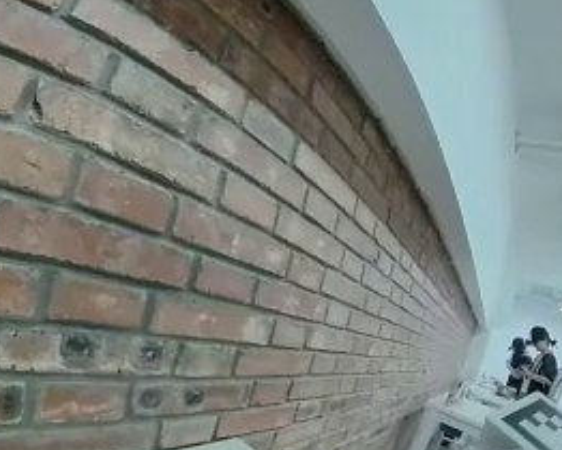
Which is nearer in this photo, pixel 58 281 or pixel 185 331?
pixel 58 281

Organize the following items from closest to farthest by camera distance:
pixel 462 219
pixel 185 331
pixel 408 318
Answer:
pixel 185 331, pixel 462 219, pixel 408 318

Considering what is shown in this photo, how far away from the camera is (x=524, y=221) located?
10.483 feet

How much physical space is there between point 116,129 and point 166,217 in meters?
0.110

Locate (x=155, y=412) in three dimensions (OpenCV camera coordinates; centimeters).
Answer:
(-16.5, 23.8, 35.4)

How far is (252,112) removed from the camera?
470 mm

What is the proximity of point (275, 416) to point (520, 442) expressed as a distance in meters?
0.529

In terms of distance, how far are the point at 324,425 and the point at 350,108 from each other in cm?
75.8

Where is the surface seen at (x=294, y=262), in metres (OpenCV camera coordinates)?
(0.025, 0.064, 0.570)

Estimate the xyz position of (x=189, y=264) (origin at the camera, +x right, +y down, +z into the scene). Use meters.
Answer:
(-0.113, 0.046, 0.398)

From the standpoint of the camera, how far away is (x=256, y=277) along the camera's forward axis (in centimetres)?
49.4

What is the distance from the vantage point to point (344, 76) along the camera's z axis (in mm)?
640

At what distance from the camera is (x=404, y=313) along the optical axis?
1.114 m

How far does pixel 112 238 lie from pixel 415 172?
75.5 cm

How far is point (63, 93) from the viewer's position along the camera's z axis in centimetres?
27.8

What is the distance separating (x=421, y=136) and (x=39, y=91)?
25.91 inches

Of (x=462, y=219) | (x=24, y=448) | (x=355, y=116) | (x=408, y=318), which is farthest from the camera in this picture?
(x=408, y=318)

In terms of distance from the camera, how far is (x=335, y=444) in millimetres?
830

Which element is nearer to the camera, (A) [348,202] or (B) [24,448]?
(B) [24,448]

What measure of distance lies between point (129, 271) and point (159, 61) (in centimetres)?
23.8

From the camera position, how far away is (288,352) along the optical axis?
58.0 centimetres

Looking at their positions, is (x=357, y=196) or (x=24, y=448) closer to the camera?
(x=24, y=448)

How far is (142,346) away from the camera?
1.125ft
